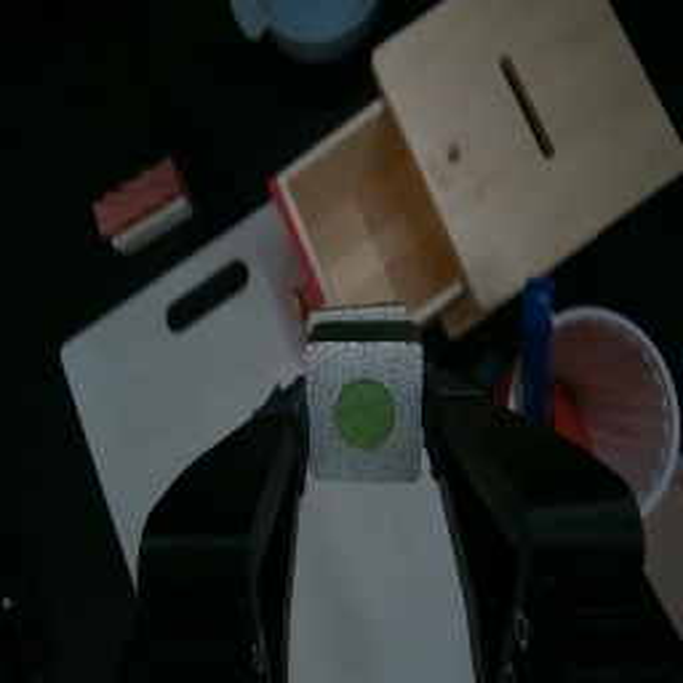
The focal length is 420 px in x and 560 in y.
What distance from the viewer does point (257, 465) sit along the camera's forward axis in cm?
8.8

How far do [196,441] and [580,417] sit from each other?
309 millimetres

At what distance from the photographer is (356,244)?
1.178 ft

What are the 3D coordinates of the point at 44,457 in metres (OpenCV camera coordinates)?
(-0.260, 0.075, 0.358)

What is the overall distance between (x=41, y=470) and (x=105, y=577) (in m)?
0.089

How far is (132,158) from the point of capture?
37.8cm

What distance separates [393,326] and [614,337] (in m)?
0.195

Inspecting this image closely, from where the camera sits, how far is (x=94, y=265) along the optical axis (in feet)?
1.217

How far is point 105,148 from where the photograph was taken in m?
0.379

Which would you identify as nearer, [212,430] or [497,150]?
[497,150]

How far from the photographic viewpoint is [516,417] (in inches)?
3.98

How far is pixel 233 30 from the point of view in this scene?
0.387 m

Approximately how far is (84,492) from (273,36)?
332mm

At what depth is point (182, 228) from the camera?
1.221 feet

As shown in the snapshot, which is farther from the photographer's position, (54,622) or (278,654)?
(54,622)

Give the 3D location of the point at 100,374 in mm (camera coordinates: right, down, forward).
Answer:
(-214, 21, 362)

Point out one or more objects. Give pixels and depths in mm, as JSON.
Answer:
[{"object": "white cutting board", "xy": [188, 401], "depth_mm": 359}]

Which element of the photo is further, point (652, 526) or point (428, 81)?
point (652, 526)
